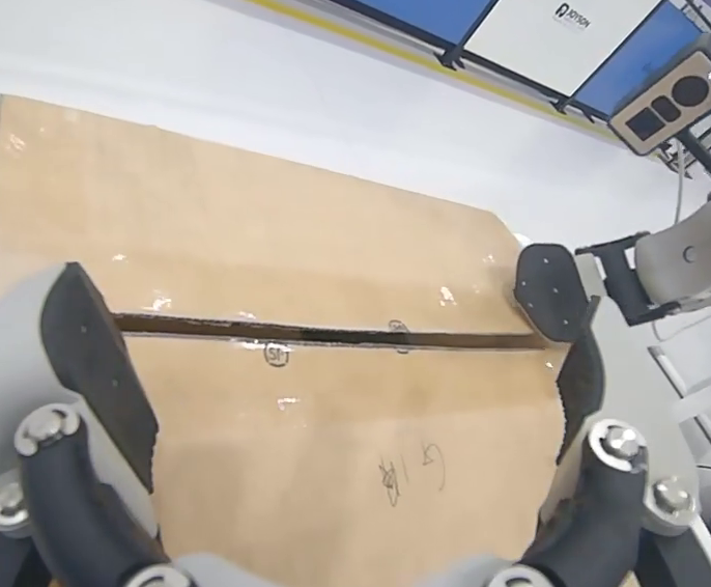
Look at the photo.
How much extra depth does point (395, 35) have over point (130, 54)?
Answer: Looks like 1.32m.
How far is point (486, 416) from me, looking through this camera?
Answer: About 0.21m.
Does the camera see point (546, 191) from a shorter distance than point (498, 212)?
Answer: Nope
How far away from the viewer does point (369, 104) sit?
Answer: I'd say 2.13m.
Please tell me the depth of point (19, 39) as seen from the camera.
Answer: Its depth is about 1.24m.
